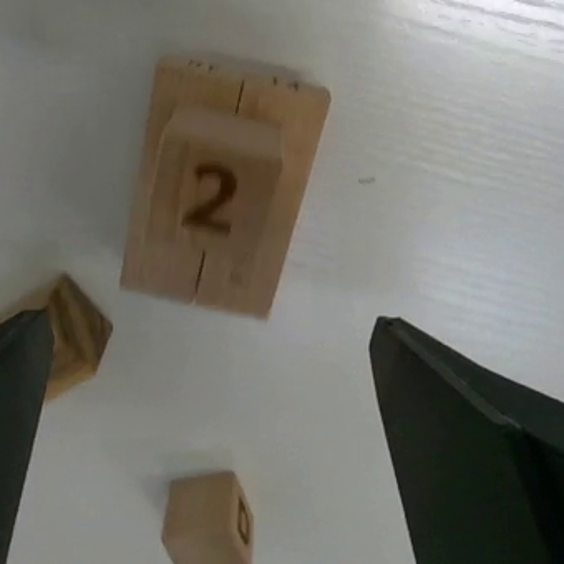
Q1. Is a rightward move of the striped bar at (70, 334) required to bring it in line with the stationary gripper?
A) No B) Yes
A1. B

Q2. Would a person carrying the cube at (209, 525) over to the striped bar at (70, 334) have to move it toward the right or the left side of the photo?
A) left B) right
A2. A

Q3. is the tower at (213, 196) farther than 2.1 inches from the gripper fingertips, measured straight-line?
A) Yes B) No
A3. B

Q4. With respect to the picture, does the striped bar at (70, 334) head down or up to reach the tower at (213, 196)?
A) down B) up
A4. B

